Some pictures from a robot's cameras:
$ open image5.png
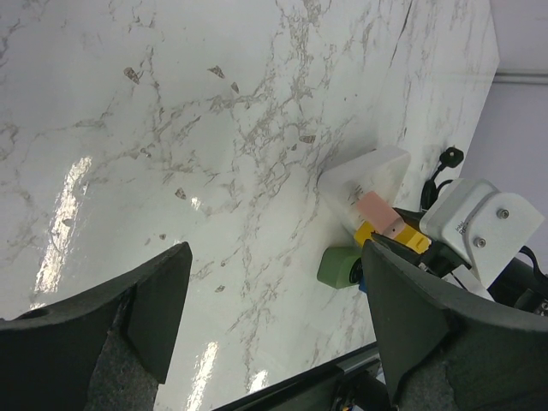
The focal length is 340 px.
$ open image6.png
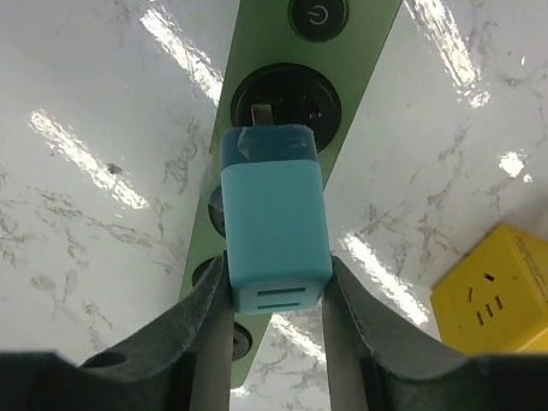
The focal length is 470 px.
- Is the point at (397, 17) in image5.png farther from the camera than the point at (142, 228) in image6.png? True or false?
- True
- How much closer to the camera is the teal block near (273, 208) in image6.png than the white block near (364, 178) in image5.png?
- 24.3 centimetres
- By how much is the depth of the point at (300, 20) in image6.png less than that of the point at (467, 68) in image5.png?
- 50.2 centimetres
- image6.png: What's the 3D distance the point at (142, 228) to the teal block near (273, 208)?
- 12.7 centimetres
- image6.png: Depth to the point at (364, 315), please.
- 9.4 centimetres
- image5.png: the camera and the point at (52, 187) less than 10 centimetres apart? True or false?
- False
